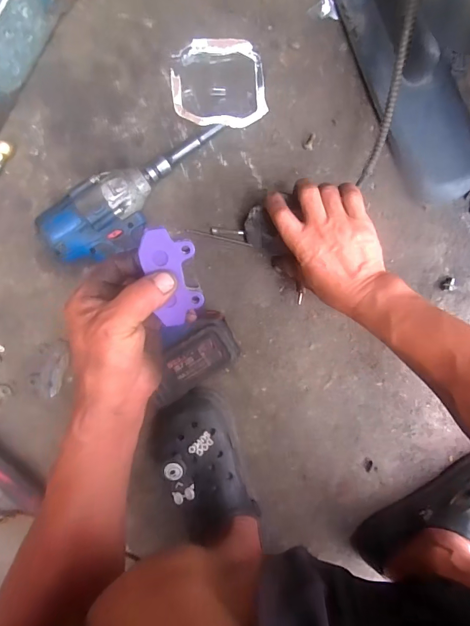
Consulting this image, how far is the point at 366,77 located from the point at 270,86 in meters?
0.111

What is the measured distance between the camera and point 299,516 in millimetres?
517

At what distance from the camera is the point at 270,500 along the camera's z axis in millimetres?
509

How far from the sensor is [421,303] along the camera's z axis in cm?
32.4

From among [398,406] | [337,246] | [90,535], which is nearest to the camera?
[90,535]

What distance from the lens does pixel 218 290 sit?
18.37 inches

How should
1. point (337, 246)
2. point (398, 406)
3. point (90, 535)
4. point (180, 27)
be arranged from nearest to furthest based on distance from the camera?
point (90, 535)
point (337, 246)
point (180, 27)
point (398, 406)

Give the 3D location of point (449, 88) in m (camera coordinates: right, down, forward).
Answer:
(0.238, -0.249, 0.401)

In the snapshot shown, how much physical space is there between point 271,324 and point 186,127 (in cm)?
25.3

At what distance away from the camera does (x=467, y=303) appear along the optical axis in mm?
487

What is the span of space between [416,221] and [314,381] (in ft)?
0.794

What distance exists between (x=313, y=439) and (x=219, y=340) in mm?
207

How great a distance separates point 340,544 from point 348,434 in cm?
17.0

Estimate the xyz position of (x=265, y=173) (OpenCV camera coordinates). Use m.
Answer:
(0.037, -0.168, 0.446)

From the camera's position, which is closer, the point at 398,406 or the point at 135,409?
the point at 135,409

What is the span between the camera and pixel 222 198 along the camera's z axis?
44.4cm

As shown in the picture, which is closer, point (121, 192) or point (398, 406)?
point (121, 192)

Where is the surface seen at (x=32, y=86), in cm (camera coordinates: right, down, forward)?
(-22.5, -25.2, 42.2)

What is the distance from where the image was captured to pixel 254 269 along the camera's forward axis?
467mm

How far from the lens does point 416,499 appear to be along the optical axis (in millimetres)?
512

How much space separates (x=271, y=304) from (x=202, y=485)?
0.224 metres

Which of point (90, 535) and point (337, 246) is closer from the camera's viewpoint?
point (90, 535)

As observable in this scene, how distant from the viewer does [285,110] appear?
43.3cm
